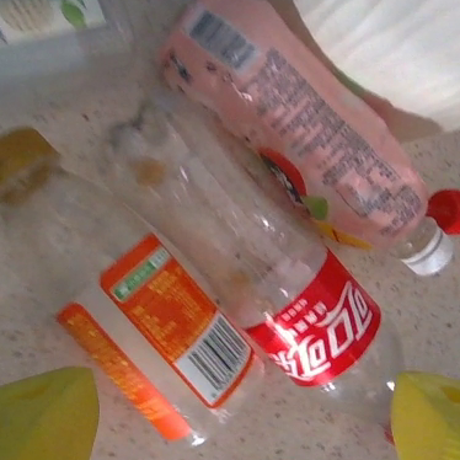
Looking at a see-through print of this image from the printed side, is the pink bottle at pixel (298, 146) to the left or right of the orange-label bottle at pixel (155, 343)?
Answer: right
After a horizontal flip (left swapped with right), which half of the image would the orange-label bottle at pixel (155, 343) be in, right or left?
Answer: right
